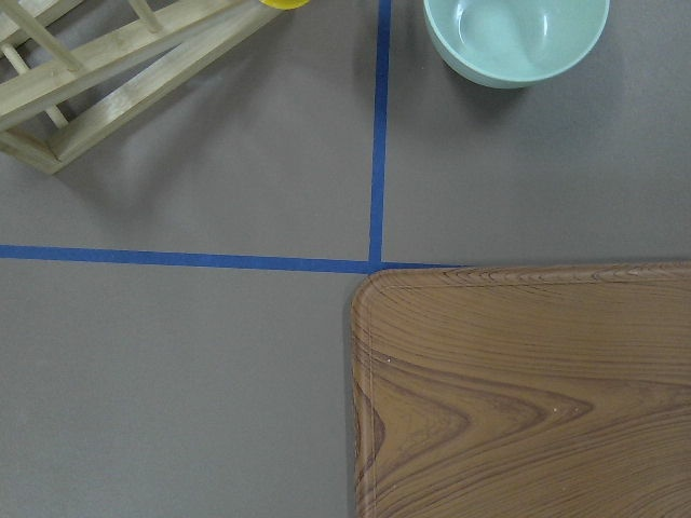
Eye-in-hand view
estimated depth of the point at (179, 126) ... 39.0 centimeters.
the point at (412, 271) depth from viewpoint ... 38.0 centimeters.
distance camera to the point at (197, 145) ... 39.0 centimeters.
